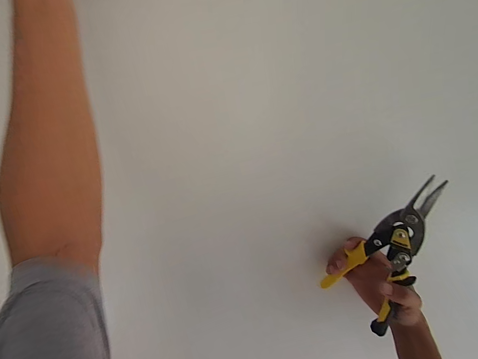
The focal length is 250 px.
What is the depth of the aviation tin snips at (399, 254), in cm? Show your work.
Endpoints: (434, 175), (378, 335)
True size ≈ 23.4 cm
Apparent size = sqrt((434 - 378)^2 + (335 - 175)^2) = 170 px
Distance from the camera = focal length * true size / apparent size = 250 * 23.4 / 170 = 34.4 cm
